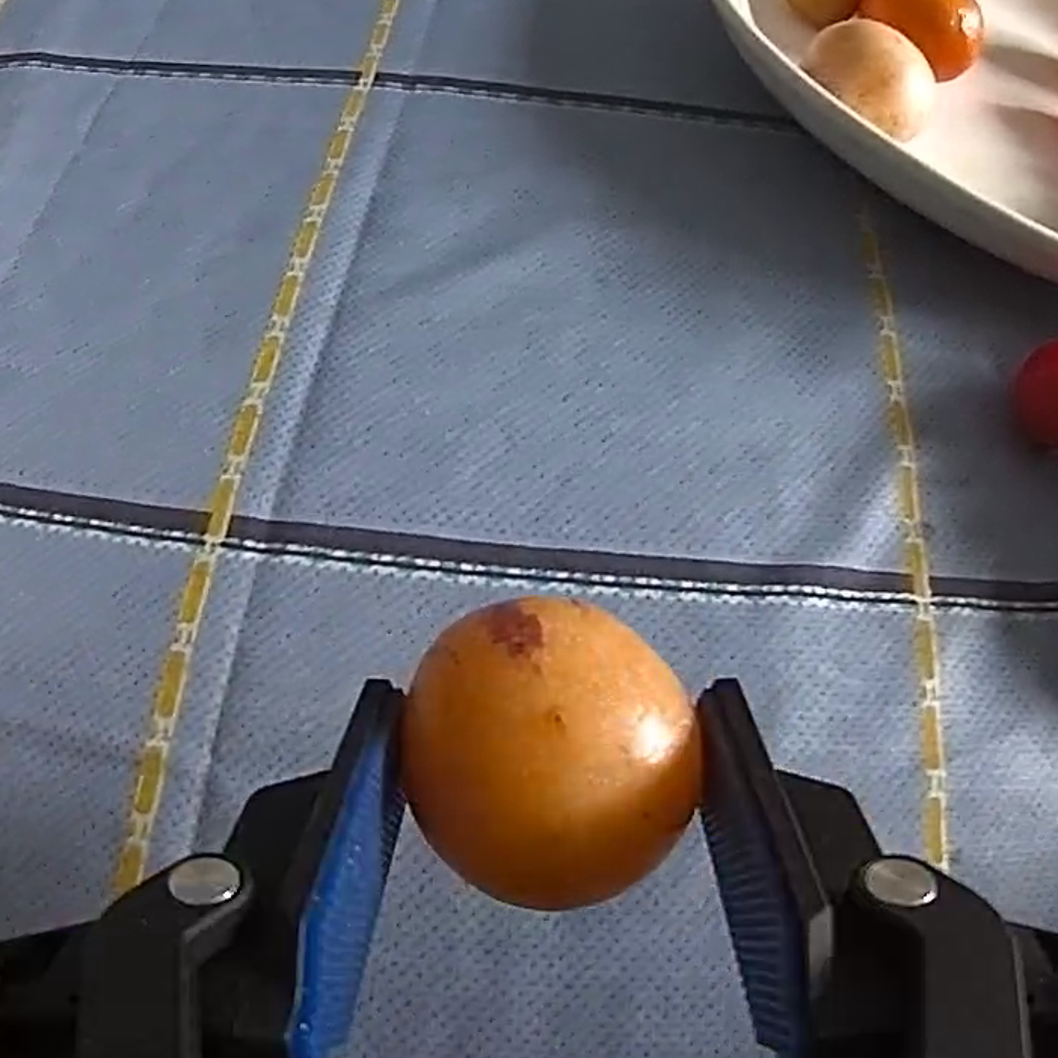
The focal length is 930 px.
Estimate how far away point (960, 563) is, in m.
0.205
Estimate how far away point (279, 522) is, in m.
0.193
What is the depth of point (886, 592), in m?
0.199
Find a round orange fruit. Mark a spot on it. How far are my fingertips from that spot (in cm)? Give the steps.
Where the fingertips would meet: at (547, 722), depth: about 13.1 cm
Round orange fruit: at (551, 776), depth: about 10.0 cm
Forward = object depth - fingertip depth = 10.0 - 13.1 = -3.1 cm
Right of the fingertips: about 0.1 cm
Down from the fingertips: about -0.2 cm
Total distance = sqrt(forward^2 + right^2 + down^2) = sqrt((-3.1)^2 + 0.1^2 + (-0.2)^2) = 3.1 cm
